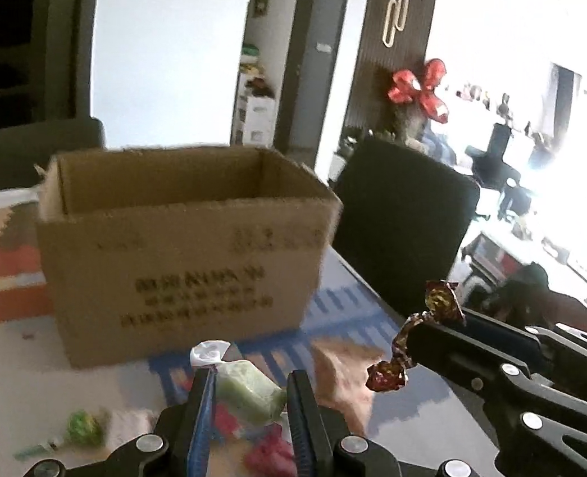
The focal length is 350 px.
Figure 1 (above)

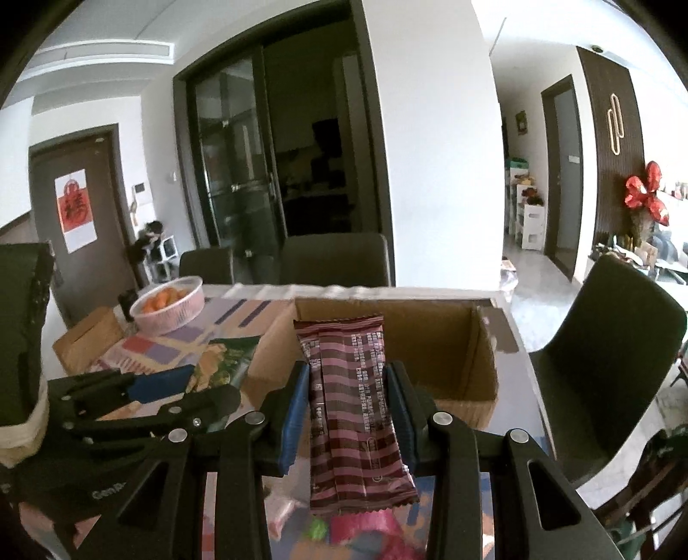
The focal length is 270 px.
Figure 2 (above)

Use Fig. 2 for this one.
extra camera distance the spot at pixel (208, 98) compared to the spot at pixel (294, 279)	48 cm
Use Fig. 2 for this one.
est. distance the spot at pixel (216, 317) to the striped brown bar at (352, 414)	66 cm
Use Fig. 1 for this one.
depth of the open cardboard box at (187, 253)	24 cm
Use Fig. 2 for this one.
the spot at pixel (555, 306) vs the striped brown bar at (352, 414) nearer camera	The striped brown bar at (352, 414)
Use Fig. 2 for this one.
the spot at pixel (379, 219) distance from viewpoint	148 cm
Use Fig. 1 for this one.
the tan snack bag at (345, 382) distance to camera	25 cm
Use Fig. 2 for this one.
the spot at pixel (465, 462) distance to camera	5 cm
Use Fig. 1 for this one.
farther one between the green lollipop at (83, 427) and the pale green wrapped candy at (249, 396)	The green lollipop
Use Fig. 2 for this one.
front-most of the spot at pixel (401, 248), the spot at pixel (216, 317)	The spot at pixel (216, 317)
